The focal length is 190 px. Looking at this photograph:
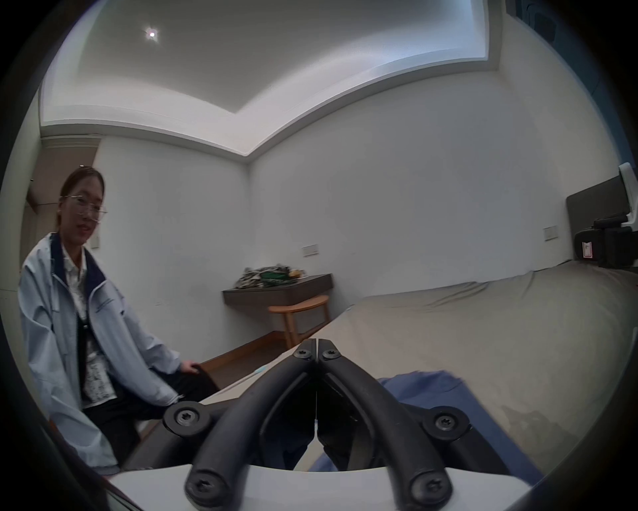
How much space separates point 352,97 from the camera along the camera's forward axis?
4.504 feet

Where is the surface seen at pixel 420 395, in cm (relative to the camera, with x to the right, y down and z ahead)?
(25.0, 34.1, 34.0)

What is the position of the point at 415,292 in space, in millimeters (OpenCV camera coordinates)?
(721, 273, 1292)

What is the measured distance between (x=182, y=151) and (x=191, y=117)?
416mm

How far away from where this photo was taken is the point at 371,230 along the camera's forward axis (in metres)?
1.497

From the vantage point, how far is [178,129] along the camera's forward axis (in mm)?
1373

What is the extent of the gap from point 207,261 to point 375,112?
213.1 centimetres

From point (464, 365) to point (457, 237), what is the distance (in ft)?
3.504

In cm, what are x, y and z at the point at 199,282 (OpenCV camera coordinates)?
(-111.8, 24.7, 153.8)

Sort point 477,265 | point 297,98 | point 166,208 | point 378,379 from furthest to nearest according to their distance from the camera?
point 297,98, point 166,208, point 477,265, point 378,379

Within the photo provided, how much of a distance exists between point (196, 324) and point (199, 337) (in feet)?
0.412

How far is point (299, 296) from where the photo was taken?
130.0 cm

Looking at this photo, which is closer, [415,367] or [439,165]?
[415,367]

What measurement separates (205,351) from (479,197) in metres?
2.632

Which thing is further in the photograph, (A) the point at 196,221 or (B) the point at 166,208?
(A) the point at 196,221

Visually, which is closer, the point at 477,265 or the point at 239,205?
the point at 477,265

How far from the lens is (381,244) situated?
146.3 centimetres

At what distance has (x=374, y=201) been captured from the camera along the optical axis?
57.55 inches

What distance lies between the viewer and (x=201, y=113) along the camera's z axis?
141.8cm

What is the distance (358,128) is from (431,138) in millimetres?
667

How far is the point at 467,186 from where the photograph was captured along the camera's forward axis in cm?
106.4

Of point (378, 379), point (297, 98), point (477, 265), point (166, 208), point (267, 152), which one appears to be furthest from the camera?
point (267, 152)

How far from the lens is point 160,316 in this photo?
3.783 feet
